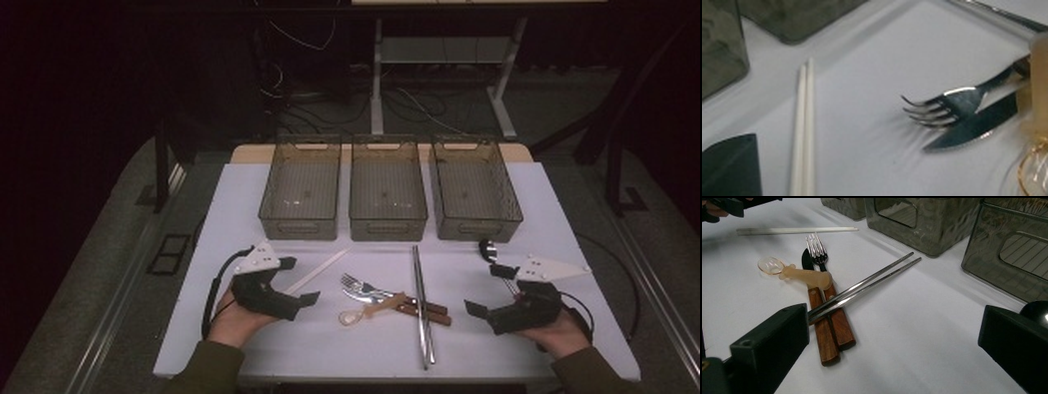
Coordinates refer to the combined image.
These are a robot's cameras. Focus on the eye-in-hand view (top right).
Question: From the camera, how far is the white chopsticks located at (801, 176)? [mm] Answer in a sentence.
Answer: Measured from the camera, the white chopsticks located at (801, 176) is 168 millimetres away.

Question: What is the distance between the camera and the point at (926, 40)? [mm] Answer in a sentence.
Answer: The camera is separated from the point at (926, 40) by 256 millimetres.

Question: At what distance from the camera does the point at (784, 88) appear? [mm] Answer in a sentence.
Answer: Looking through the camera, the point at (784, 88) is about 208 millimetres away.

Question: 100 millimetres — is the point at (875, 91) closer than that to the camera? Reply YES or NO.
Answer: NO.

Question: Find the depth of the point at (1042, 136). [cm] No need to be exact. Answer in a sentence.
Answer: Relative to the camera, the point at (1042, 136) sits at a depth of 19 centimetres.

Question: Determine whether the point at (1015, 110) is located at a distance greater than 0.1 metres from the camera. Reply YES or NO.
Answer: YES.

